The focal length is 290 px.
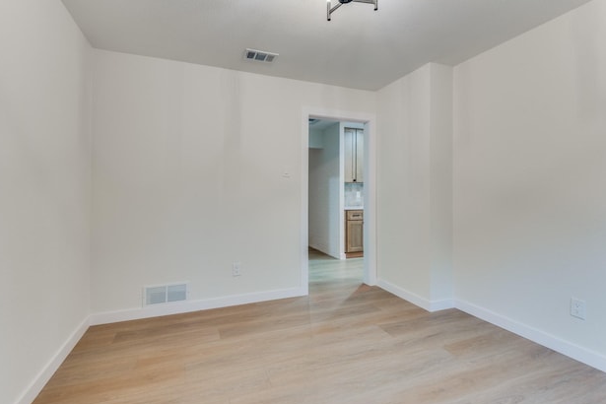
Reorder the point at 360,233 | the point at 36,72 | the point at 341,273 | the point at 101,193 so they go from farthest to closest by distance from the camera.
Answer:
the point at 360,233
the point at 341,273
the point at 101,193
the point at 36,72

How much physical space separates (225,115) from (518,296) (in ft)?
9.99

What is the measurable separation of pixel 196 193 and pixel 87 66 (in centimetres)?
133

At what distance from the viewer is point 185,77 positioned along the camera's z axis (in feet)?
8.89

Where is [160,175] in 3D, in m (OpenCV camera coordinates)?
(-1.32, -0.24, 2.64)

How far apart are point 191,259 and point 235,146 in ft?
3.91

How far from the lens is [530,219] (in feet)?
7.26

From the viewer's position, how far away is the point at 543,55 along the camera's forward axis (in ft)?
6.97

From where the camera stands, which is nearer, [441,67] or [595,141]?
[595,141]

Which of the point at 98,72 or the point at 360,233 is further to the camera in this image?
the point at 360,233

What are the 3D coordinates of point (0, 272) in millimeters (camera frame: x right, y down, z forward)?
(-1397, 325, 1316)

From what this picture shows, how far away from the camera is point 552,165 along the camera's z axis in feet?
6.82

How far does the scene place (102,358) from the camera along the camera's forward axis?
6.44ft

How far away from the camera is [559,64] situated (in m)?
2.04

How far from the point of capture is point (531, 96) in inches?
86.8

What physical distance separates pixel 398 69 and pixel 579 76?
1.40 metres

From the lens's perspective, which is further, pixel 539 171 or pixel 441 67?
pixel 441 67

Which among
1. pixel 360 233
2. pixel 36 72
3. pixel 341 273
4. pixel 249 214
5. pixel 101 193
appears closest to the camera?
pixel 36 72

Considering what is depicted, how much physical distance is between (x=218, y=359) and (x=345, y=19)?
2.55m

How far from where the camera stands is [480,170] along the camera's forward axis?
2596 millimetres

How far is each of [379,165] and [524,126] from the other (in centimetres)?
149

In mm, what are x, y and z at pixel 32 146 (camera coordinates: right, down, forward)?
(-1496, -307, 1575)

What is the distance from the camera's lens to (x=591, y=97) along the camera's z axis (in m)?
1.87
